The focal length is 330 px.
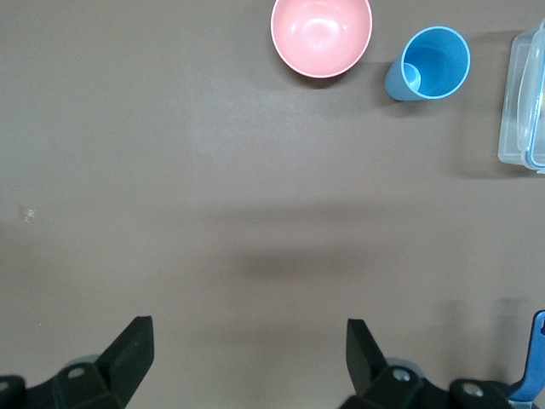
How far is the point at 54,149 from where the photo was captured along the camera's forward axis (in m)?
0.518

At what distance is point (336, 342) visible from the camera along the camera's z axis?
56.6cm

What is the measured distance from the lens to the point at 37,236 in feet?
1.775

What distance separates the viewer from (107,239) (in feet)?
1.772

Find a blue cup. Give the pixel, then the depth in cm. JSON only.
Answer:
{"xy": [430, 64], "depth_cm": 45.9}

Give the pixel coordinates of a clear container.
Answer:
(524,94)

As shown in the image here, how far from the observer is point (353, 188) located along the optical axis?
1.719 feet

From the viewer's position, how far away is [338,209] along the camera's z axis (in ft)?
1.736

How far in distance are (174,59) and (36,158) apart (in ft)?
0.895

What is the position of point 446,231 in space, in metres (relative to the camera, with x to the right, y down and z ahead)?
(0.280, 0.042, 0.534)

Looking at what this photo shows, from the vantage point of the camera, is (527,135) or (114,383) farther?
(527,135)

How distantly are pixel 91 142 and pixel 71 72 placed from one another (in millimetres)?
109

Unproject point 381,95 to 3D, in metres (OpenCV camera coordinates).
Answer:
(0.164, -0.169, 0.501)

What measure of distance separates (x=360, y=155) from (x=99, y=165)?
0.414 meters

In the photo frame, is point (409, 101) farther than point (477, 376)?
No

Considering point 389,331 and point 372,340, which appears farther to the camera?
point 389,331

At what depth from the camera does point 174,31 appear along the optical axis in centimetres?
48.9

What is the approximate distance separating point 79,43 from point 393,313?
658mm

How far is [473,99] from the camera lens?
19.74 inches

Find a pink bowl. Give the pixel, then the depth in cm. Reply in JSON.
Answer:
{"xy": [322, 34], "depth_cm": 47.6}
